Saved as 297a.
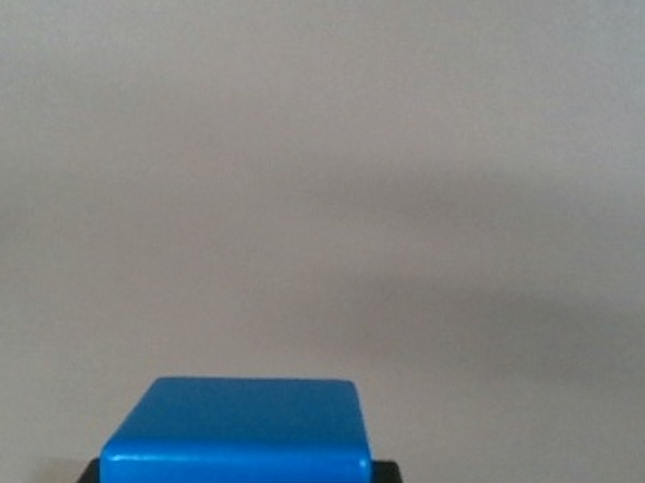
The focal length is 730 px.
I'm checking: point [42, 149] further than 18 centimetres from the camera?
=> Yes.
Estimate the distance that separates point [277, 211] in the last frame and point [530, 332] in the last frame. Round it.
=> Around 19 centimetres.
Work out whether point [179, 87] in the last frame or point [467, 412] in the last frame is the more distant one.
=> Point [467, 412] in the last frame.
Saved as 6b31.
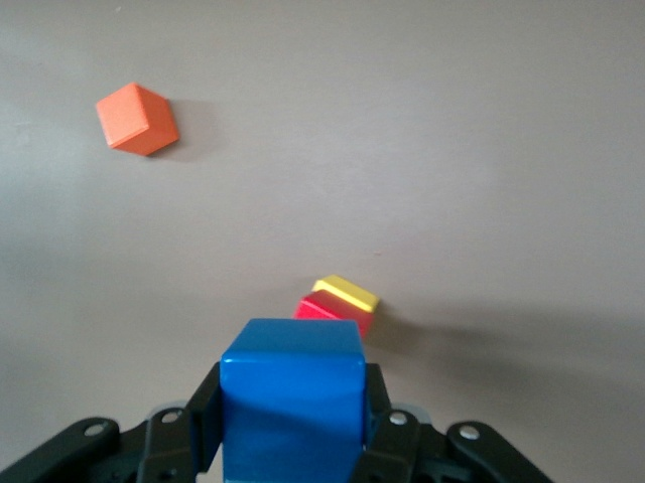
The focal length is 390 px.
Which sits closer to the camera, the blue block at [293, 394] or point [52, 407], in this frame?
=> The blue block at [293, 394].
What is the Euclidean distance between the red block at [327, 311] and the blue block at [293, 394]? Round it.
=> Around 15 centimetres.
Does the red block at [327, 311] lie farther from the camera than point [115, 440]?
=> Yes.
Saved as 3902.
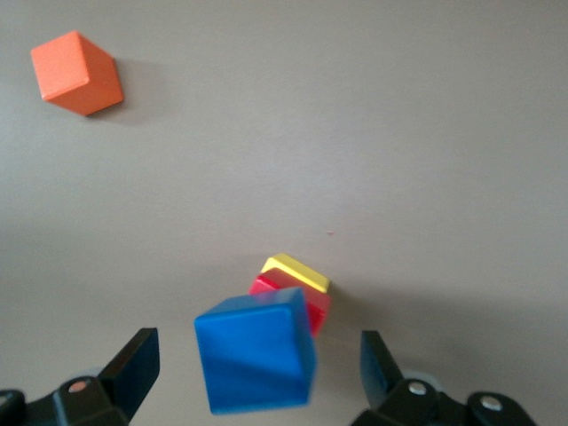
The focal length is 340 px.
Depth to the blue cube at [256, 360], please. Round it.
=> Around 16 centimetres.
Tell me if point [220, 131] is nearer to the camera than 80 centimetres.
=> Yes.
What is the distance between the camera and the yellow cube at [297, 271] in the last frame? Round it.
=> Around 28 centimetres.
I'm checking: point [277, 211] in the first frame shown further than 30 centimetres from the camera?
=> Yes.
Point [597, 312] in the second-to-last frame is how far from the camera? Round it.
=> Around 32 centimetres.
